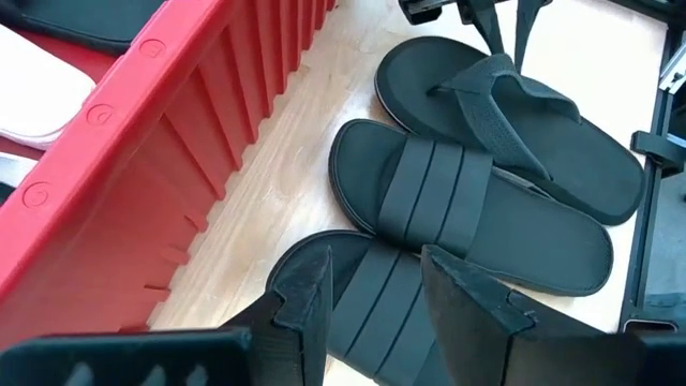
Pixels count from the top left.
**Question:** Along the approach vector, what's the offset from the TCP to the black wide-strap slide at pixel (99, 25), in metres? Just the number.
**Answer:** 0.256

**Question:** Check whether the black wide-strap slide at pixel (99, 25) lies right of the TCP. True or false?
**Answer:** false

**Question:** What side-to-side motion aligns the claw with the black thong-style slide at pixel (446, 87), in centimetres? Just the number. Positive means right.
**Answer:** 8.3

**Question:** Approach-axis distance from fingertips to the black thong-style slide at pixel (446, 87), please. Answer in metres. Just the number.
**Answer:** 0.243

